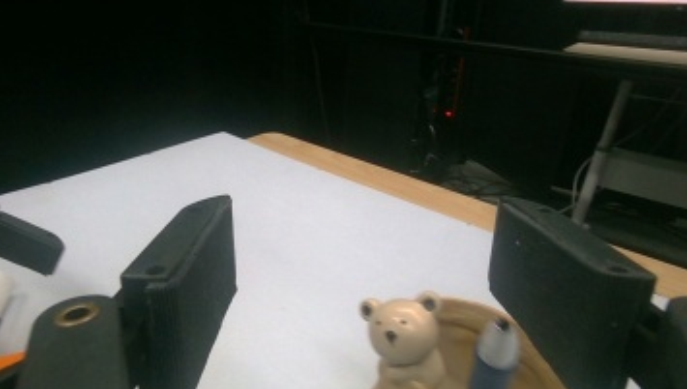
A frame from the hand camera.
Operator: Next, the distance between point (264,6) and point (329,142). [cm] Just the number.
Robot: 53.3
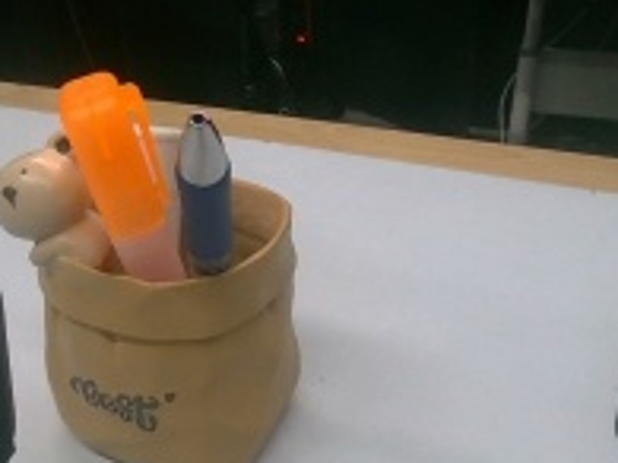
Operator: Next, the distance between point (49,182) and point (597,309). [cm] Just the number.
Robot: 22.4
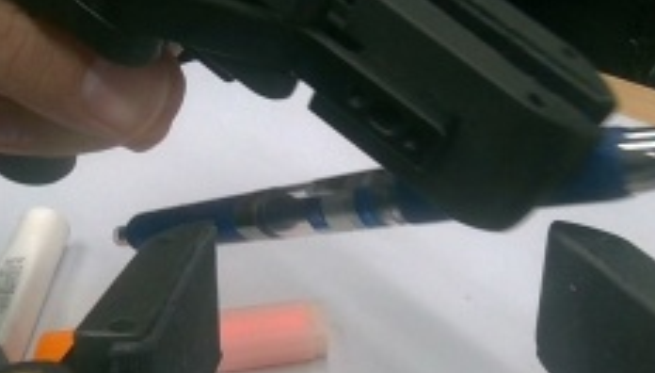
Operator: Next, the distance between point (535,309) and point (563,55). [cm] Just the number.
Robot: 20.8
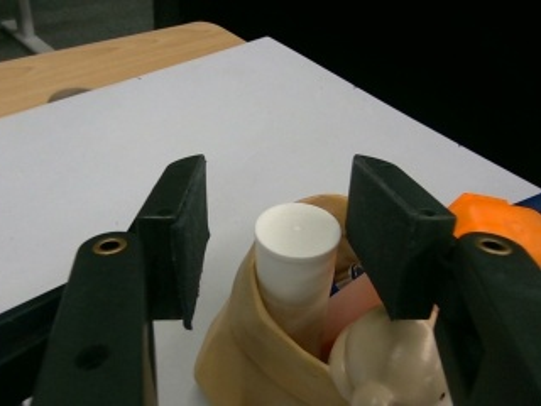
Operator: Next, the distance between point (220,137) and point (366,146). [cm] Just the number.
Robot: 13.3
